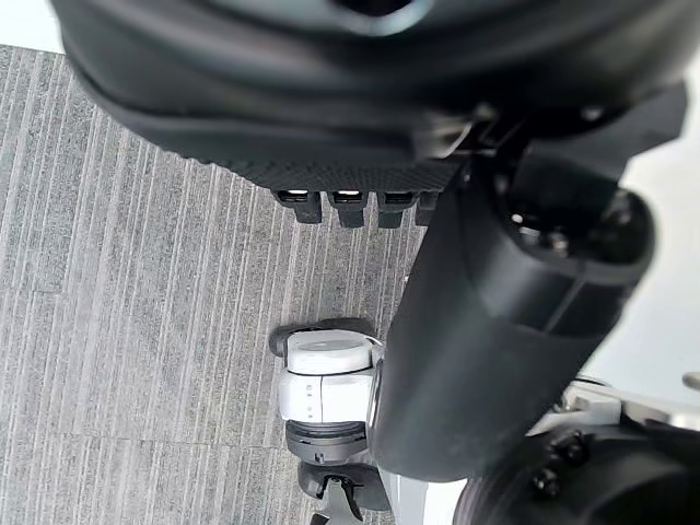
### How far does the surface at (83, 255) sit from the surface at (475, 352)? Roughly is fine. Tell me briefly.
Straight line: 706 mm.

### How far does the surface at (636, 434) sit from the surface at (222, 247)? Roughly is fine. Tell me briefly.
Straight line: 606 mm.

### How far does the surface at (191, 340) sit from the surface at (20, 488)? Roughly is fine. Tell me briefly.
Straight line: 379 mm.

### At what distance from the camera does the surface at (222, 247) appear? Roughly is fine. Tell me briefly.
It's 592 mm away.

### What's the range from the camera to the surface at (20, 488)? Roughly is fine. Tell me briefly.
It's about 536 mm away.

